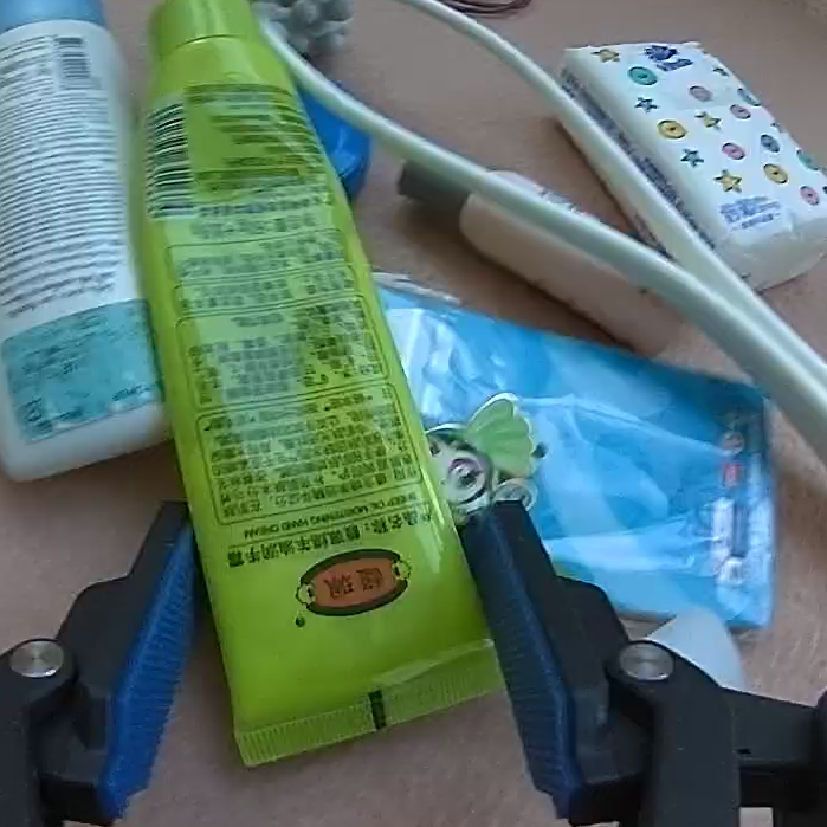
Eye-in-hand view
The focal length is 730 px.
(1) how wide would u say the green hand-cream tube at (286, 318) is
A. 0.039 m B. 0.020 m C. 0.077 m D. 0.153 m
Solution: A. 0.039 m
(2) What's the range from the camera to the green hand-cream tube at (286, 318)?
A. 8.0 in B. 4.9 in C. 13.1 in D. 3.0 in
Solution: B. 4.9 in
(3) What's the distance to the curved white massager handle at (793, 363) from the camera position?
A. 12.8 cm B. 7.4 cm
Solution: A. 12.8 cm
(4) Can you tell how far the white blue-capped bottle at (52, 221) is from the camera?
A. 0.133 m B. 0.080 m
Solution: A. 0.133 m
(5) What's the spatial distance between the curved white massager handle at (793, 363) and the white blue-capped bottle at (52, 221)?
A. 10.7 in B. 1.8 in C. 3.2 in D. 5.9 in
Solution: D. 5.9 in
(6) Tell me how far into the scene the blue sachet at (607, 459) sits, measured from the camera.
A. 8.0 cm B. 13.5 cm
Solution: B. 13.5 cm
